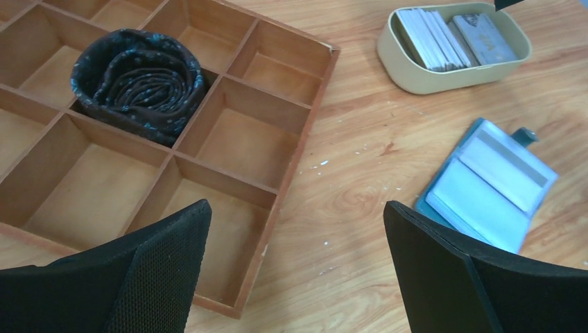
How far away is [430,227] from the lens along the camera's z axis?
104mm

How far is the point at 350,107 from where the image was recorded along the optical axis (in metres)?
0.331

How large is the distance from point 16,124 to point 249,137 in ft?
0.634

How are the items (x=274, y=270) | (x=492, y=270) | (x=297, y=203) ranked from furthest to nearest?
(x=297, y=203), (x=274, y=270), (x=492, y=270)

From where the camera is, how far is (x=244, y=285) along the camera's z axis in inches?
7.42

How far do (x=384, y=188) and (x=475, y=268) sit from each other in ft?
0.747

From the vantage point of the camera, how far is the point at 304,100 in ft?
1.043

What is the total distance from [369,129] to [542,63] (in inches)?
12.48

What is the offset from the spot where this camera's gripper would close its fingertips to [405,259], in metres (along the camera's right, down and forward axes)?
(0.043, 0.017, -0.031)

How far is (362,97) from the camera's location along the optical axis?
340mm

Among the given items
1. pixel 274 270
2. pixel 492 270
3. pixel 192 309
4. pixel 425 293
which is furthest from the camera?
pixel 274 270

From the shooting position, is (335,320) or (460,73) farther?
(460,73)

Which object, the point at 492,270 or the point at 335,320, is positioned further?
the point at 335,320

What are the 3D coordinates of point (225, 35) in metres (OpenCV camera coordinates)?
(-0.080, -0.146, 0.323)

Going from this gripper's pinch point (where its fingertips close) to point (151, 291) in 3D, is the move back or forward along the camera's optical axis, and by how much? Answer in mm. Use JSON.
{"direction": "back", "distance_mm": 59}

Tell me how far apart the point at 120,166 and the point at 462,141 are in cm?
34.4

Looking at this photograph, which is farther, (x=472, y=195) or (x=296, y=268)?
(x=472, y=195)

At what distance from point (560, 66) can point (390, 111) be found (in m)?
0.307

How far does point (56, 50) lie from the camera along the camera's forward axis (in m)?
0.282

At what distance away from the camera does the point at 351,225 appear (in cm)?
27.5

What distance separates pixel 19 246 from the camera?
220mm

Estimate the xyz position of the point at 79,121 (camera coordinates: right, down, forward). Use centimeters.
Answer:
(-16.2, -3.6, 21.9)

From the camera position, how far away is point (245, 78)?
0.316 m

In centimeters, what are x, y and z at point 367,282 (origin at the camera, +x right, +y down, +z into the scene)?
(5.8, 9.7, 25.7)

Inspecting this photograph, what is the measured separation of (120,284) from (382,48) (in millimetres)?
351

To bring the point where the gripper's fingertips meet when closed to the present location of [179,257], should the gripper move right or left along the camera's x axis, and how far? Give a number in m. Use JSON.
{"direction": "left", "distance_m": 0.044}

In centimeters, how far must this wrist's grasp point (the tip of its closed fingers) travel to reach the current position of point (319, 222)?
12.7
